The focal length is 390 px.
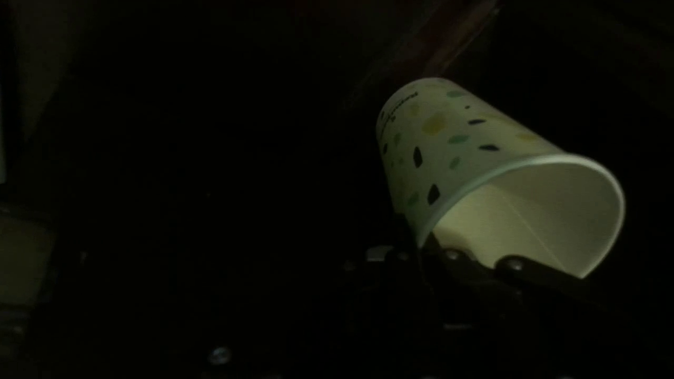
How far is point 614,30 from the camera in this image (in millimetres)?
158

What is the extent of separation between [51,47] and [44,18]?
0.045 feet

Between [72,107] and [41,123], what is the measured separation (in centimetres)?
1.8

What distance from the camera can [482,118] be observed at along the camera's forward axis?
0.156 metres

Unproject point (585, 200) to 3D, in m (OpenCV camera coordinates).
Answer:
(0.099, 0.003, 0.156)

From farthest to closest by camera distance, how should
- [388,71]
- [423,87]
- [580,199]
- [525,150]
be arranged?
1. [388,71]
2. [423,87]
3. [580,199]
4. [525,150]

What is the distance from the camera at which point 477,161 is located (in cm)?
13.3

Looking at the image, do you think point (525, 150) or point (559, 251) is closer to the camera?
point (525, 150)

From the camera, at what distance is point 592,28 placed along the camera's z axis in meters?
0.166

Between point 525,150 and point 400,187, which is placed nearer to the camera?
point 525,150

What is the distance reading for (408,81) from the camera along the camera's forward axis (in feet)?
0.773

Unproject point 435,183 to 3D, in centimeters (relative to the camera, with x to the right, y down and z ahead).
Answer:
(3.5, -0.3, 14.2)

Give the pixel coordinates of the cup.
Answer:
(458,139)

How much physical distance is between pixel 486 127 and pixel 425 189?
34 millimetres

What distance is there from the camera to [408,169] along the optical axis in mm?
163

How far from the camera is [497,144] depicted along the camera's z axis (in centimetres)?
13.6

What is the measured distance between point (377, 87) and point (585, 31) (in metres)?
0.108

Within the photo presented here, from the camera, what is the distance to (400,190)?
0.543 feet
